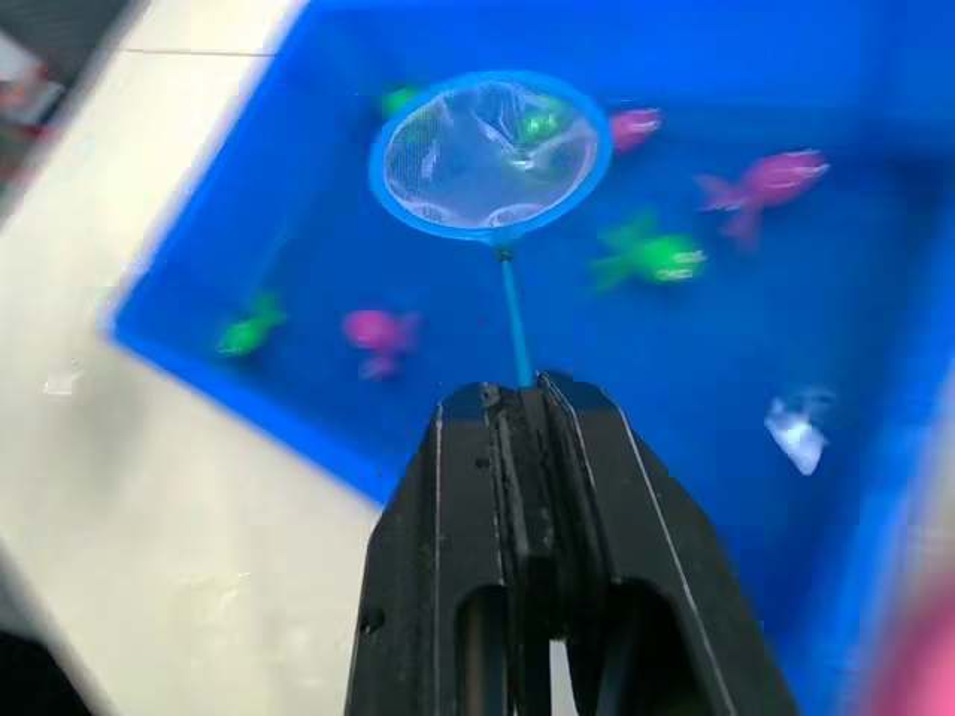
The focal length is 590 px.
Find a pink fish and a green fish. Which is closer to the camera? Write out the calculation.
Pink fish: pixel (376, 331), depth ≈ 25.2 cm
Green fish: pixel (246, 334), depth ≈ 29.9 cm
Compare the depths: 25.2 < 29.9
Answer: pink fish
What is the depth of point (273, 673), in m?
0.24
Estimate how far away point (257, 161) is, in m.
0.29
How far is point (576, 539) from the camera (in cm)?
6.2
